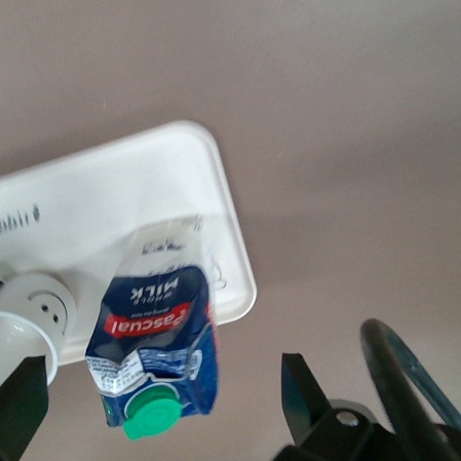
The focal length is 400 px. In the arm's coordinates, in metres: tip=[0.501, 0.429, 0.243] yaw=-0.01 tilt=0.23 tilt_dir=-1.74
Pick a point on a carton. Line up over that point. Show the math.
Carton: pixel (157, 337)
Going straight down, the gripper lands at: (185, 195)
Gap right in the picture ≈ -0.008 m
Gap up in the picture ≈ -0.022 m
Picture right, in the arm's axes = (cos(yaw), sin(yaw)) = (cos(-0.01), sin(-0.01)) = (1.000, -0.010)
Picture up, in the arm's axes = (-sin(yaw), cos(yaw)) = (0.010, 1.000)
Move = gap right × picture right + gap up × picture up = -0.008 × (1.000, -0.010) + (-0.022) × (0.010, 1.000) = (-0.008, -0.022) m
New position = tip + move = (0.501, 0.429) + (-0.008, -0.022) = (0.493, 0.407) m
Distance to move = √((-0.008)² + (-0.022)²) = 0.023 m
Already lined up (within 0.02 m)? 0.023 ≥ 0.02, so no
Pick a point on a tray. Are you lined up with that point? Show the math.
Tray: pixel (84, 205)
Going straight down, the gripper lands at: (185, 195)
Gap right in the picture ≈ -0.100 m
Gap up in the picture ≈ -0.010 m
Picture right, in the arm's axes = (cos(yaw), sin(yaw)) = (cos(-0.01), sin(-0.01)) = (1.000, -0.010)
Picture up, in the arm's axes = (-sin(yaw), cos(yaw)) = (0.010, 1.000)
Move = gap right × picture right + gap up × picture up = -0.100 × (1.000, -0.010) + (-0.010) × (0.010, 1.000) = (-0.100, -0.009) m
New position = tip + move = (0.501, 0.429) + (-0.100, -0.009) = (0.401, 0.420) m
Distance to move = √((-0.100)² + (-0.009)²) = 0.100 m
Lined up (within 0.02 m)? 0.100 ≥ 0.02, so no
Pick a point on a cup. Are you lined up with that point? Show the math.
Cup: pixel (12, 333)
Going straight down, the gripper lands at: (185, 195)
Gap right in the picture ≈ -0.172 m
Gap up in the picture ≈ -0.128 m
Picture right, in the arm's axes = (cos(yaw), sin(yaw)) = (cos(-0.01), sin(-0.01)) = (1.000, -0.010)
Picture up, in the arm's axes = (-sin(yaw), cos(yaw)) = (0.010, 1.000)
Move = gap right × picture right + gap up × picture up = -0.172 × (1.000, -0.010) + (-0.128) × (0.010, 1.000) = (-0.173, -0.126) m
New position = tip + move = (0.501, 0.429) + (-0.173, -0.126) = (0.328, 0.303) m
Distance to move = √((-0.173)² + (-0.126)²) = 0.214 m
Lined up (within 0.02 m)? 0.214 ≥ 0.02, so no
